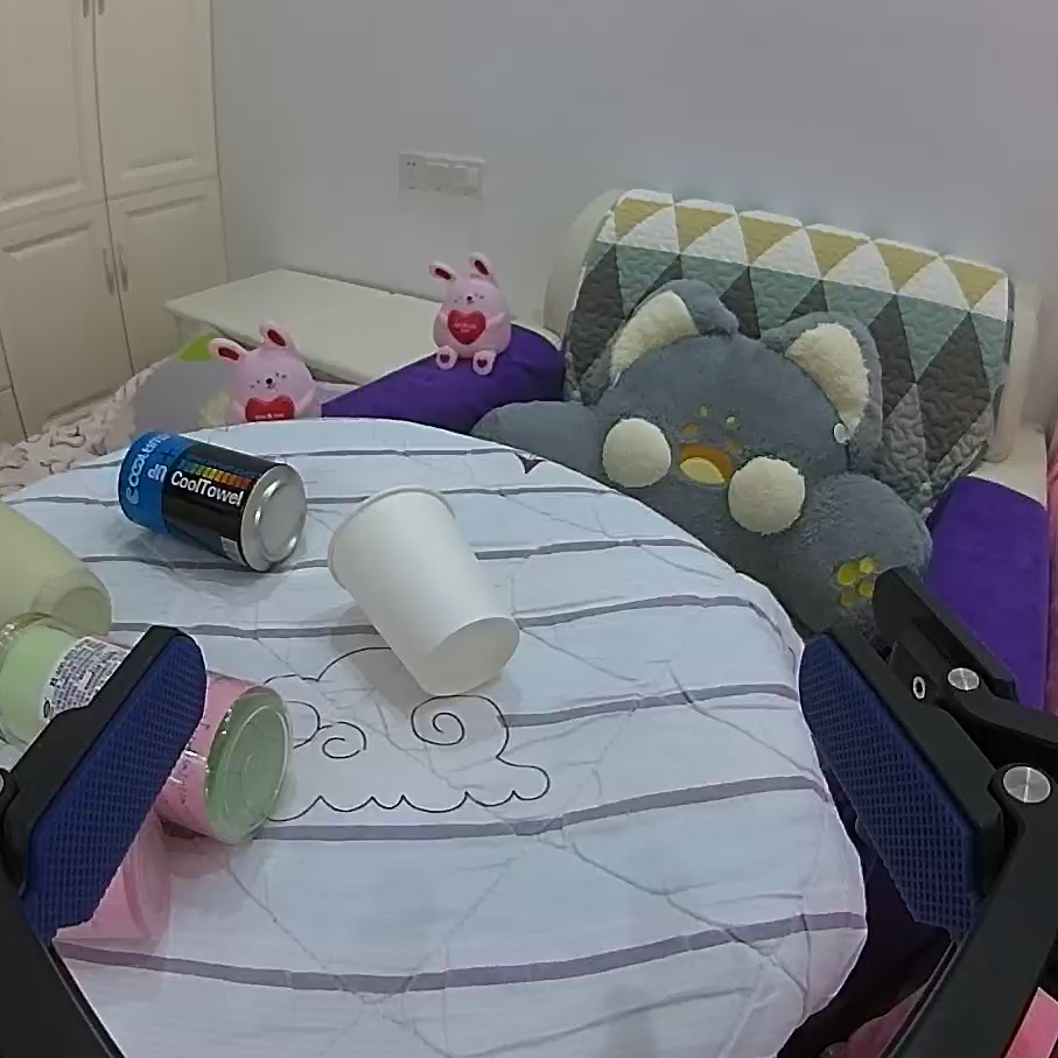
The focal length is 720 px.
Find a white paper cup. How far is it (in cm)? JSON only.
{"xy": [427, 591], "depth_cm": 31.7}
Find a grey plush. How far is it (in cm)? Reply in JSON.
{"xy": [722, 463], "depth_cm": 85.4}
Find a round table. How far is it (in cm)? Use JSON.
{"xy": [515, 883], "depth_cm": 23.2}
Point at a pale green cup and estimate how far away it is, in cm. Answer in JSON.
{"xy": [13, 580], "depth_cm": 29.5}
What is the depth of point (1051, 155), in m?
0.75
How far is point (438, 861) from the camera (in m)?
0.24
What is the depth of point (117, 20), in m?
1.61
